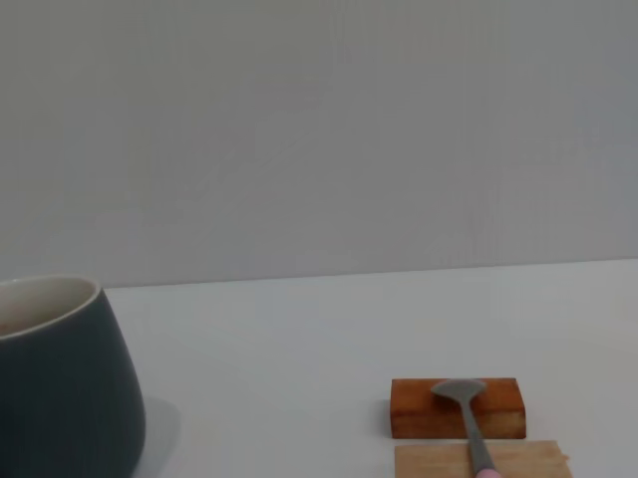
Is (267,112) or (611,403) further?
(267,112)

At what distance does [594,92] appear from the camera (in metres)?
0.443

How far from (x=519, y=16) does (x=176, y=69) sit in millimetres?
250

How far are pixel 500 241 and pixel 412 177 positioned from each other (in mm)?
90

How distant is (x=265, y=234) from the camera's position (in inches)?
19.61

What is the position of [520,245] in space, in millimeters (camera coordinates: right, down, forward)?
(157, 4, 487)

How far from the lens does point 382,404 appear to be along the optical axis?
31.3 centimetres

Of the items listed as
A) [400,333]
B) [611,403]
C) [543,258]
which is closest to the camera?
[611,403]

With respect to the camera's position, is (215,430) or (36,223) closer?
(215,430)

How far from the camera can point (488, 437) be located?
0.904 ft

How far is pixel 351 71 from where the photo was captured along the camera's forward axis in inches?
17.59

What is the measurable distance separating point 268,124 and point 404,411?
261 mm

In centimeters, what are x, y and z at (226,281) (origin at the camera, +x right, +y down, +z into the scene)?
(-8.5, 3.5, 51.7)

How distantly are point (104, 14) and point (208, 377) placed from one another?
0.276 meters

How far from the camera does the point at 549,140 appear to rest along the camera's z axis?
0.457m

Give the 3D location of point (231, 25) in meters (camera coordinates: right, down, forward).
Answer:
(-0.068, -0.156, 0.440)

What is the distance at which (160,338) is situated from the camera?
420mm

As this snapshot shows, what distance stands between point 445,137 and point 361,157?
6.5 centimetres

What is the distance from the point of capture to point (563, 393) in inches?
12.14

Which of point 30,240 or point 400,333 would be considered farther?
point 30,240

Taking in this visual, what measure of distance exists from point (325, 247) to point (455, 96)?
156mm

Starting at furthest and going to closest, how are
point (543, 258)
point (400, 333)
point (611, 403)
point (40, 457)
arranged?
point (543, 258) > point (400, 333) > point (611, 403) > point (40, 457)

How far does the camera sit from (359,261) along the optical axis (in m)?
0.501
